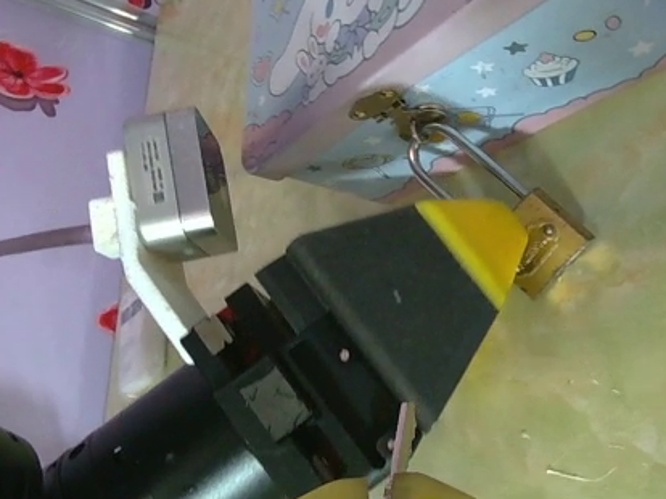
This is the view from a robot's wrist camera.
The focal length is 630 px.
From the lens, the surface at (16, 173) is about 78.2 cm away.
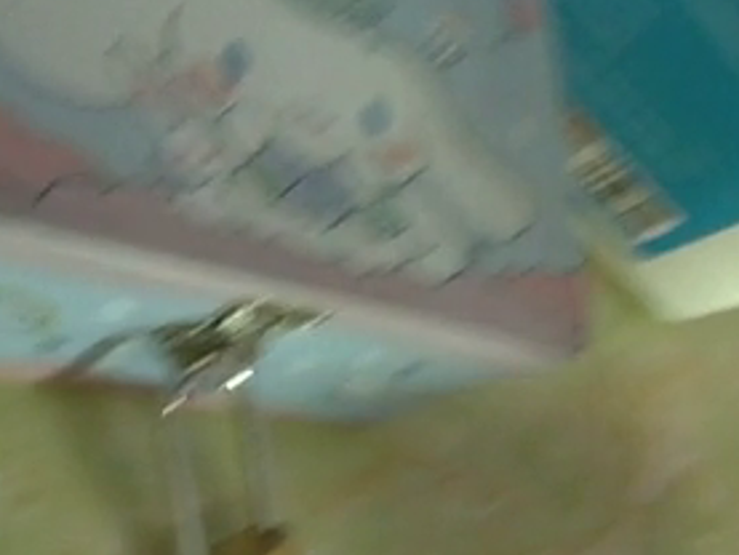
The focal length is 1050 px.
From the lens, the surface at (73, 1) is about 18.6 cm away.
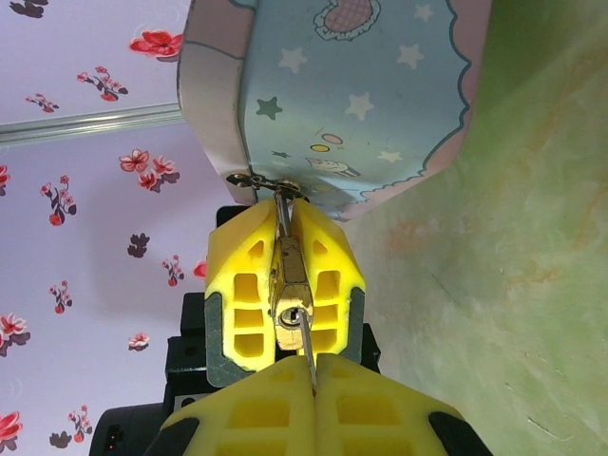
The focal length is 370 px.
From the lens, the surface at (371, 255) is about 37.4 cm away.
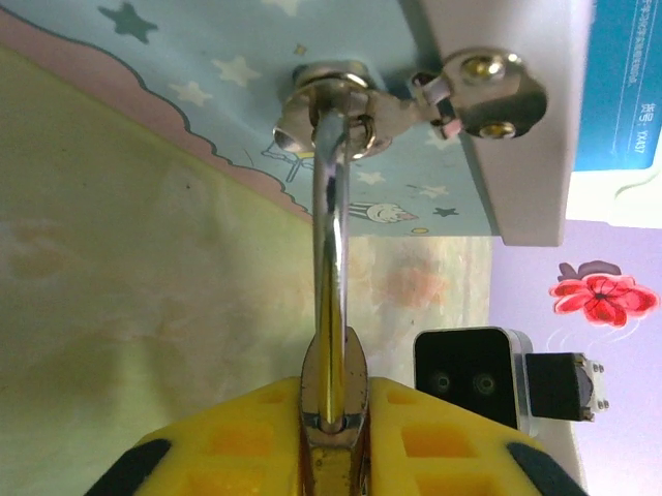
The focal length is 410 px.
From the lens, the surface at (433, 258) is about 28.0 cm away.
